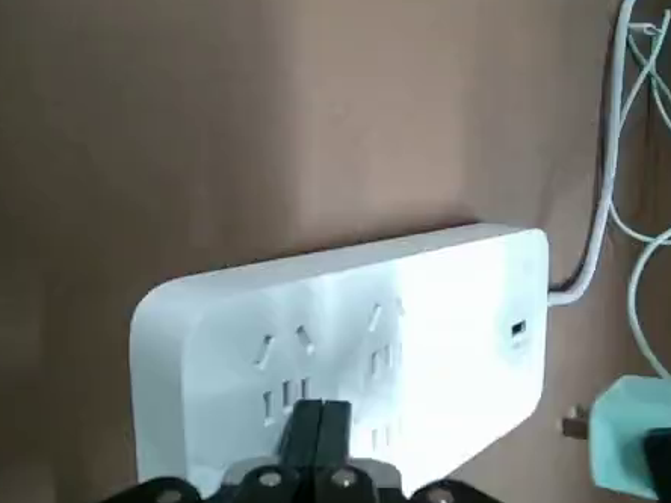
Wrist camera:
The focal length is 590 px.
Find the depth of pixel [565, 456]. About 14.8 inches from the camera.
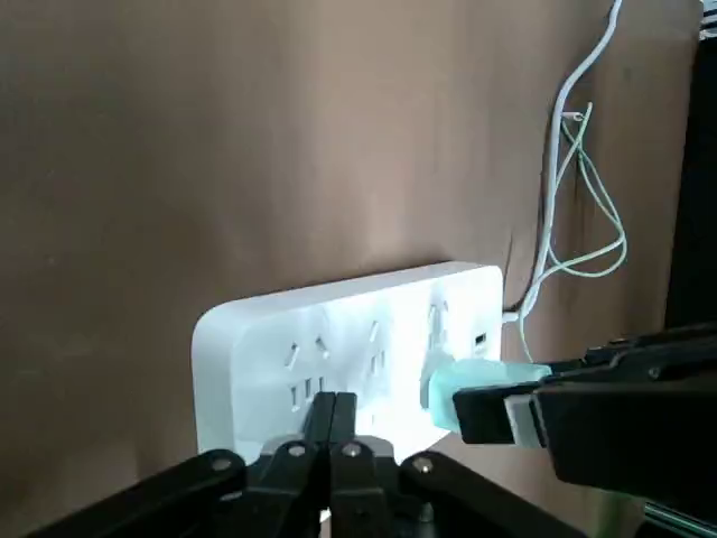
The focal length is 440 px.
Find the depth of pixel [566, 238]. About 16.9 inches from the camera.
